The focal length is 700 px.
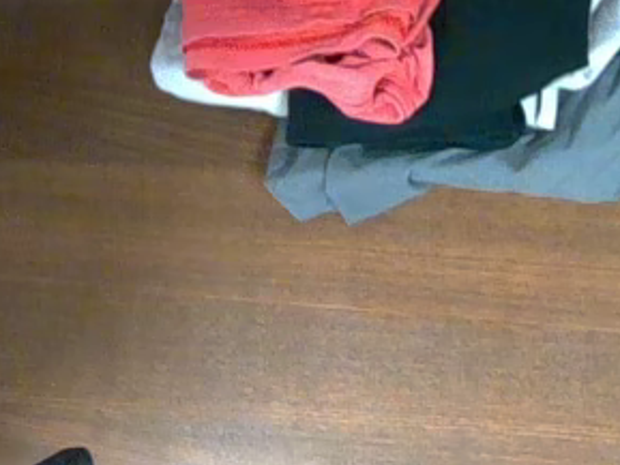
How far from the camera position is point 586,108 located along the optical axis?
1.342 feet

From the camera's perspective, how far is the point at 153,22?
24.02 inches

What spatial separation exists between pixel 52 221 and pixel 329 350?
258mm

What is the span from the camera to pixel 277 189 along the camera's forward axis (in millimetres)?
504

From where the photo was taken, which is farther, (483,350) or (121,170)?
(121,170)

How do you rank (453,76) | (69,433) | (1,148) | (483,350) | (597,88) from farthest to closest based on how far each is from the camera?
(1,148), (69,433), (483,350), (597,88), (453,76)

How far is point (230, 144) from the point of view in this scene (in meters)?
0.559

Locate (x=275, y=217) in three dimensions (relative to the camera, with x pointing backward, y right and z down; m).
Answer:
(-0.532, -0.023, -0.011)

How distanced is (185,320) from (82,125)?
192mm

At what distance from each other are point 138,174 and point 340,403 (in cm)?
24.5

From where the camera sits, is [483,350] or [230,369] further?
[230,369]

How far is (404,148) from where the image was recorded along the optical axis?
1.433ft

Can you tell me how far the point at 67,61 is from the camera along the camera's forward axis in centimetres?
63.3

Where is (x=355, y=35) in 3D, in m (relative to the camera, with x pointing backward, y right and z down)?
(-0.349, 0.023, -0.098)

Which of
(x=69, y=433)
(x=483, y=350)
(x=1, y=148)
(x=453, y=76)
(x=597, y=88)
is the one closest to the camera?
(x=453, y=76)

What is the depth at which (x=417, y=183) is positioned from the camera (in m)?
0.447

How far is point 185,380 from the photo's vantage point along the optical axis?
531 millimetres

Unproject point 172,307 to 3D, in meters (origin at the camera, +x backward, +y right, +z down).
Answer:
(-0.547, -0.099, 0.056)

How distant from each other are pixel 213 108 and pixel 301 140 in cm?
15.6

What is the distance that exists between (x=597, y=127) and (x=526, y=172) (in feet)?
0.169

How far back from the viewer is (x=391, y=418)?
1.536 feet

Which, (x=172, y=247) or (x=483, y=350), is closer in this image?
(x=483, y=350)

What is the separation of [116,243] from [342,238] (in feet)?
0.601
